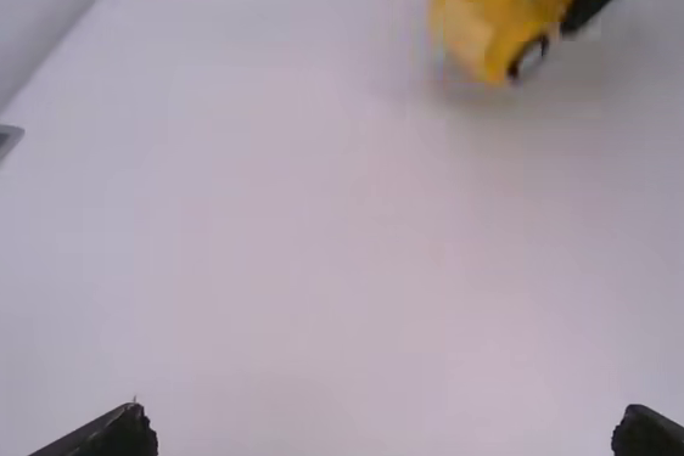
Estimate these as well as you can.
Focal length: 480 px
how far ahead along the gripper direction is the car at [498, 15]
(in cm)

About 17.8cm.

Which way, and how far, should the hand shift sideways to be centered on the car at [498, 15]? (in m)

0.056m to the right.

